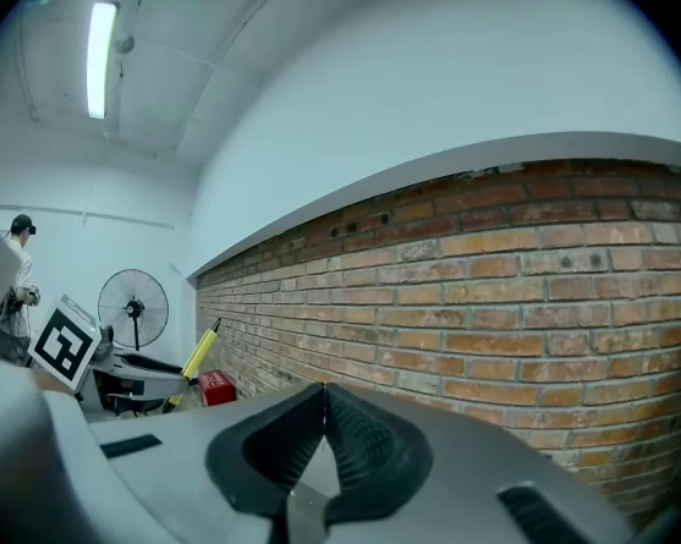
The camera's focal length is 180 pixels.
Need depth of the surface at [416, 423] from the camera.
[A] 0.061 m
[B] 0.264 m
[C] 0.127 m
[A] 0.061 m
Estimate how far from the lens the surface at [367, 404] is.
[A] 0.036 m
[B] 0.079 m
[B] 0.079 m
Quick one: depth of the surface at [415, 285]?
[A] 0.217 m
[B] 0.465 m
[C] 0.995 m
[B] 0.465 m
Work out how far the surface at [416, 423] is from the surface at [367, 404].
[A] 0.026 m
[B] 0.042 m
[A] 0.026 m
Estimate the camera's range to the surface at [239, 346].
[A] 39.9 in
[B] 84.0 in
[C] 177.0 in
[A] 39.9 in
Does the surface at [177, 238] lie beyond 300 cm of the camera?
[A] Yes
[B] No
[B] No
